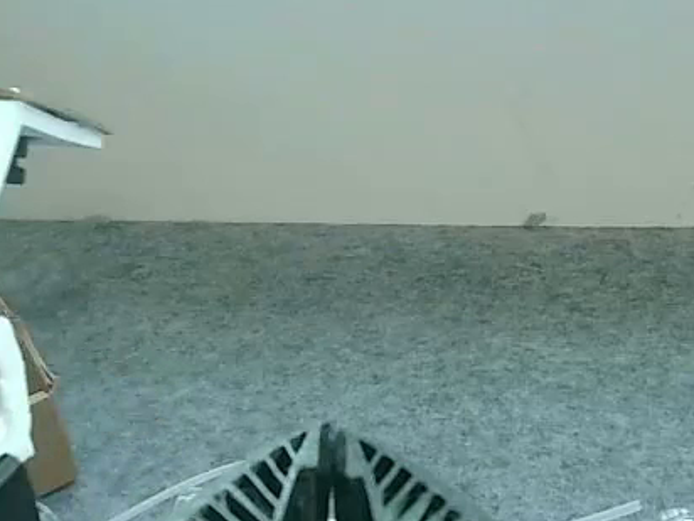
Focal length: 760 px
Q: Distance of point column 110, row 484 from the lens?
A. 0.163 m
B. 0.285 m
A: B
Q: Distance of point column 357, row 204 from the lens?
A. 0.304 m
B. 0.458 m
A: B
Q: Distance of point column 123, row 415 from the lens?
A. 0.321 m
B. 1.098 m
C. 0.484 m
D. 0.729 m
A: A
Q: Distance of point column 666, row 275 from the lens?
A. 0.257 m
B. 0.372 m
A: B
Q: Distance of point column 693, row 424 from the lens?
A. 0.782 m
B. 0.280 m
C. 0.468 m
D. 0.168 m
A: B
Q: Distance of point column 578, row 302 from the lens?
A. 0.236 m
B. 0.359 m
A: B
